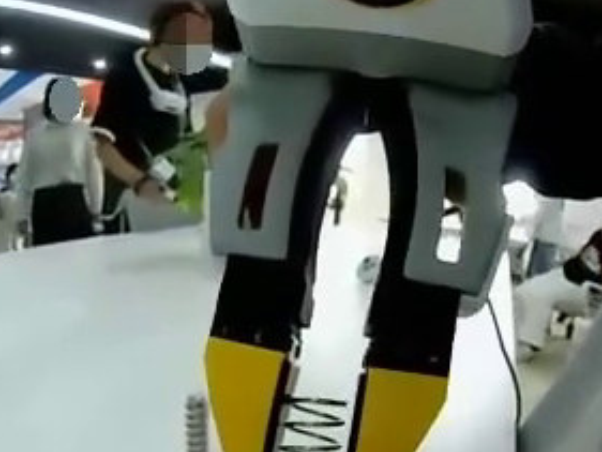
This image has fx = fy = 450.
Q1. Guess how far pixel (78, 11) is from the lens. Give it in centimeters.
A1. Approximately 373.4 centimeters.

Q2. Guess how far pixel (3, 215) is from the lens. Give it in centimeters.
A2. Approximately 249.5 centimeters.

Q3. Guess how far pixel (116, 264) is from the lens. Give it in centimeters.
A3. Approximately 93.5 centimeters.

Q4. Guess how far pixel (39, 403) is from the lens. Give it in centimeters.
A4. Approximately 31.8 centimeters.

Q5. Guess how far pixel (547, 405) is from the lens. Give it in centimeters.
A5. Approximately 32.3 centimeters.

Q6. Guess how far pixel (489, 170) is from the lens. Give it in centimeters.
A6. Approximately 11.8 centimeters.

